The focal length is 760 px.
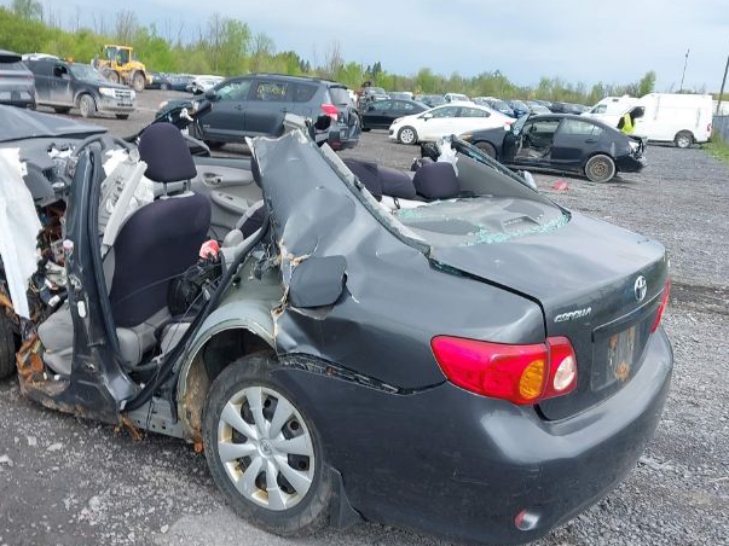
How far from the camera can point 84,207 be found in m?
3.33

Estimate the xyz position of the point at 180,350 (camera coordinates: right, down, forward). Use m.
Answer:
(-0.76, 0.32, 3.10)

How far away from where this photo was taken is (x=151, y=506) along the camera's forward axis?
10.2ft

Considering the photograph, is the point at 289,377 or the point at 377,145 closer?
the point at 289,377

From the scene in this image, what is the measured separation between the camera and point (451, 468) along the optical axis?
2402 mm

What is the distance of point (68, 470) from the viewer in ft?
10.9

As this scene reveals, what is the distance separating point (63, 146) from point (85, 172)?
36.7 inches

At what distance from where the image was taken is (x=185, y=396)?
124 inches

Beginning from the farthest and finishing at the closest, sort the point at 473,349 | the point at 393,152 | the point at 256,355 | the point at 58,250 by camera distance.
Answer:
the point at 393,152
the point at 58,250
the point at 256,355
the point at 473,349

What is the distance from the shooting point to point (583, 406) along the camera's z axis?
2.61 metres

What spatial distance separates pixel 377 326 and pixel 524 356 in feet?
1.54

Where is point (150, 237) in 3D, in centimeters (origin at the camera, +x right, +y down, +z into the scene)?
(-99, -16, 344)

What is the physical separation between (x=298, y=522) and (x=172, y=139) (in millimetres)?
1822

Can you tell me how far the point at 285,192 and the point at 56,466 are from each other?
1701mm

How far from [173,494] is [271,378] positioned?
0.88 m

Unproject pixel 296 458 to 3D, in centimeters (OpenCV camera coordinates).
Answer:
(-25, 69, 279)

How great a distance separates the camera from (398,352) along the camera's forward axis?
244 cm

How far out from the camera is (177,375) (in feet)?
10.3

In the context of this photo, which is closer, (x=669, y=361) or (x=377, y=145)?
(x=669, y=361)

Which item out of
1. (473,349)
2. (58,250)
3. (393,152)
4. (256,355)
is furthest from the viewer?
(393,152)

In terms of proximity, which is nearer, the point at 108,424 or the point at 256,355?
the point at 256,355

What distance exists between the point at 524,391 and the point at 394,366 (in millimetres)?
409

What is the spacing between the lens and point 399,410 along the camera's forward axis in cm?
245
